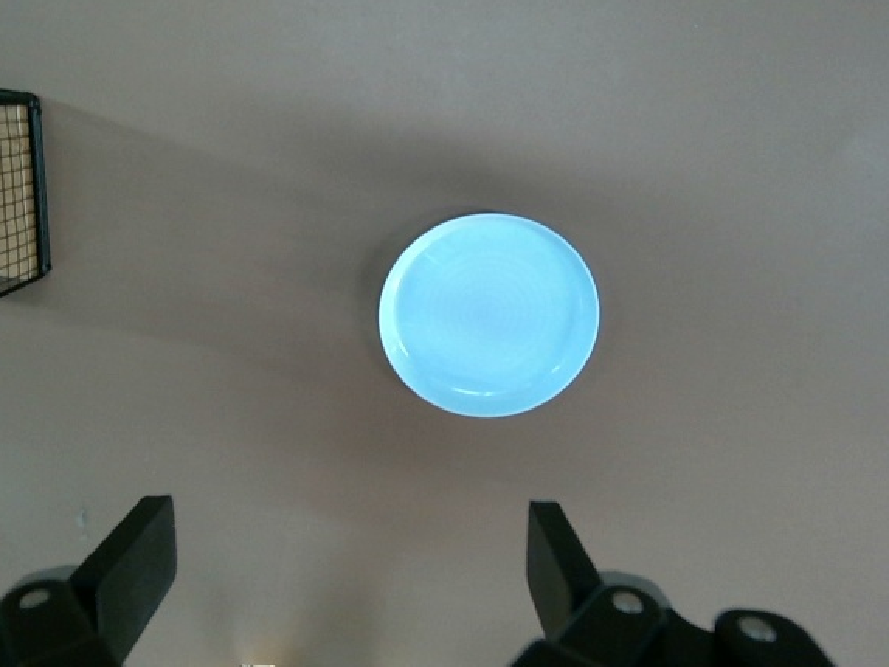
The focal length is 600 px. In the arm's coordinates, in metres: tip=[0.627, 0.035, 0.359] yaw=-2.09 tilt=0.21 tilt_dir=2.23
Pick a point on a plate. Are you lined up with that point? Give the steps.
Plate: at (491, 301)
Going straight down, the gripper lands at: (413, 236)
Error right in the picture: about 0.067 m
Error up in the picture: about -0.056 m
Picture right, in the arm's axes = (cos(yaw), sin(yaw)) = (cos(-2.09), sin(-2.09)) = (-0.496, -0.868)
Picture up, in the arm's axes = (-sin(yaw), cos(yaw)) = (0.868, -0.496)
Move = error right * picture right + error up * picture up = 0.067 * (-0.496, -0.868) + (-0.056) * (0.868, -0.496) = (-0.082, -0.030) m
New position = tip + move = (0.627, 0.035) + (-0.082, -0.030) = (0.545, 0.005) m
Length of the move = sqrt((-0.082)^2 + (-0.030)^2) = 0.087 m
Lined up (within 0.02 m)? 0.087 >= 0.02, so no
